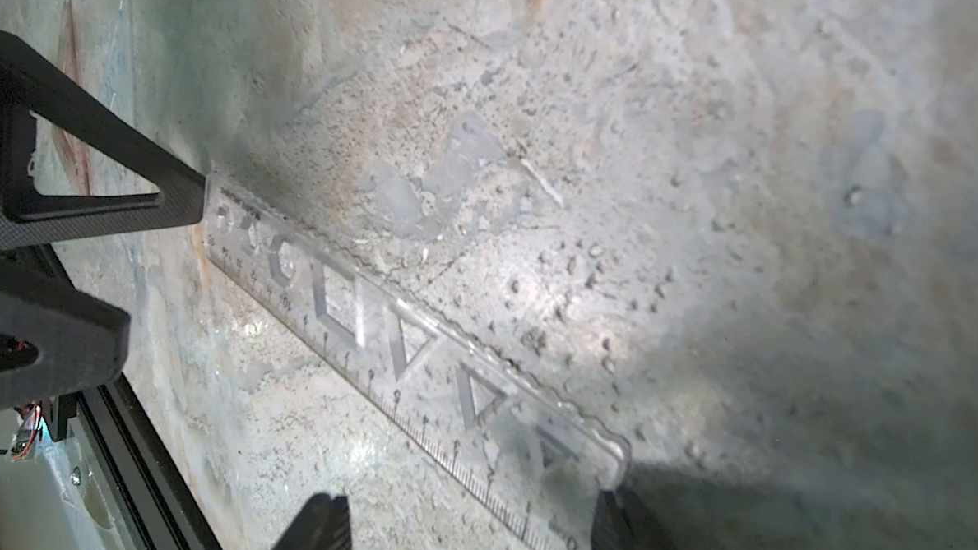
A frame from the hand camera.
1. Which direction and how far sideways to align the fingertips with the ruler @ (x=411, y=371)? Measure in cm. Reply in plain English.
The left-right offset of the ruler @ (x=411, y=371) with respect to the end effector is 1.2 cm to the left.
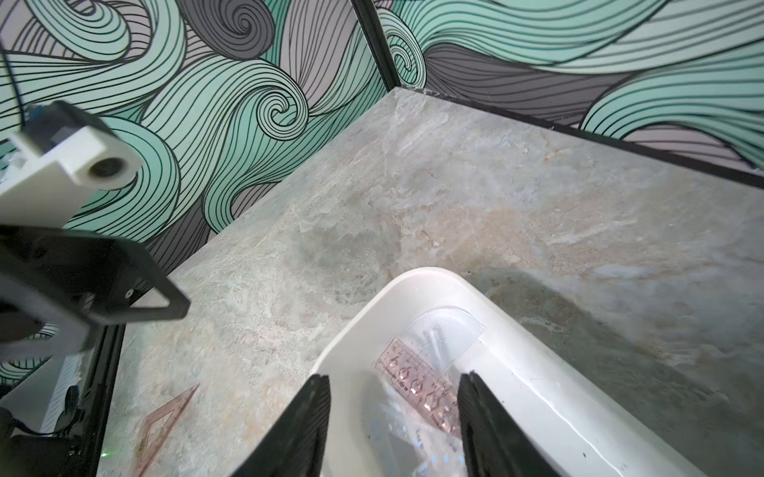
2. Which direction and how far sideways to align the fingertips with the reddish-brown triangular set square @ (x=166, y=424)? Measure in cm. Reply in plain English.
The left-right offset of the reddish-brown triangular set square @ (x=166, y=424) with respect to the end effector is 29.2 cm to the left.
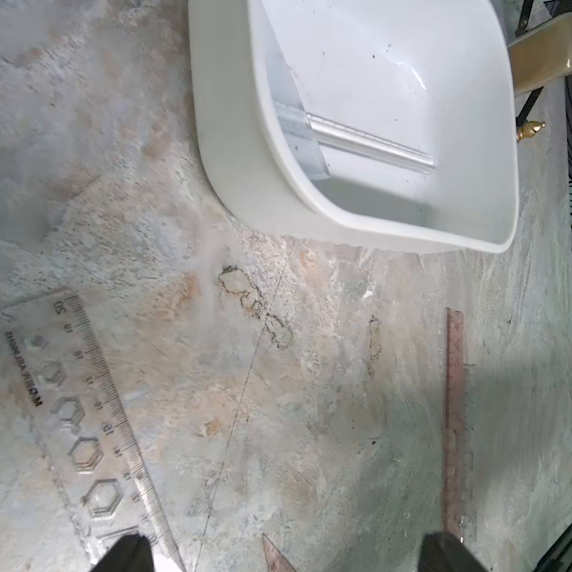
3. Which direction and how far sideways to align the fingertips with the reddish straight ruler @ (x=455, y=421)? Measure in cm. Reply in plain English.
The left-right offset of the reddish straight ruler @ (x=455, y=421) with respect to the end effector is 14.9 cm to the right.
